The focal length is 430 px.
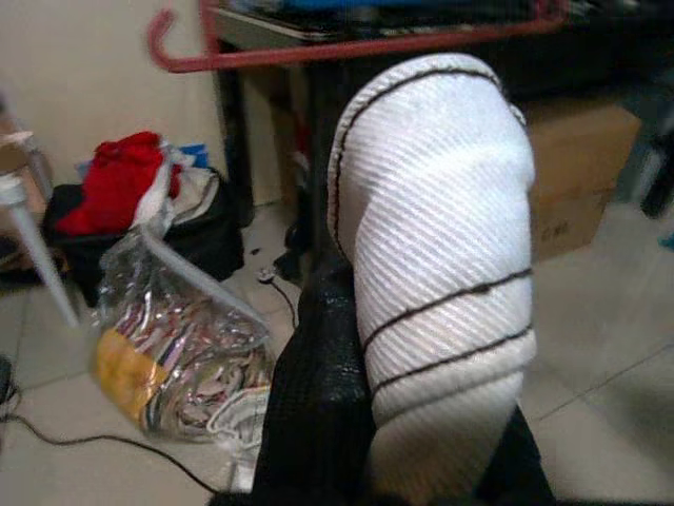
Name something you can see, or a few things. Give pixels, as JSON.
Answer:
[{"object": "white cloth", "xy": [441, 242]}]

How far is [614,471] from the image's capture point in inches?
32.97

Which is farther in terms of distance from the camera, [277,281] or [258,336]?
[277,281]

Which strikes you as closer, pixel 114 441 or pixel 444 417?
pixel 444 417

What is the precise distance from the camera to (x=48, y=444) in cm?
86.9

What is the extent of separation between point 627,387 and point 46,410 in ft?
4.236

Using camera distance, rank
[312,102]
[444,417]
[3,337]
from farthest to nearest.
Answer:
[3,337] → [312,102] → [444,417]

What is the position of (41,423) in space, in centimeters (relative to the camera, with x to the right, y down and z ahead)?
(-63.6, 36.0, 90.4)

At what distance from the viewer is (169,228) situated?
1.121 metres

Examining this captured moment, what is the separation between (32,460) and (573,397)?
1.140 meters

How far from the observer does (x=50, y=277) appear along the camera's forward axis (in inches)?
40.08

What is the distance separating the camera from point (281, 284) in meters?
1.256

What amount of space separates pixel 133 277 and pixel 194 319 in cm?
16.3

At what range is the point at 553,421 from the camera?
919 millimetres

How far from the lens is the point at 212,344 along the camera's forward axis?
877 mm

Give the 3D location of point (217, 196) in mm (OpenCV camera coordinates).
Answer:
(-358, -162, 1238)

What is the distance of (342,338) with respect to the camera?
0.233ft

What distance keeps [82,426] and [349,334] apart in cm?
105.3
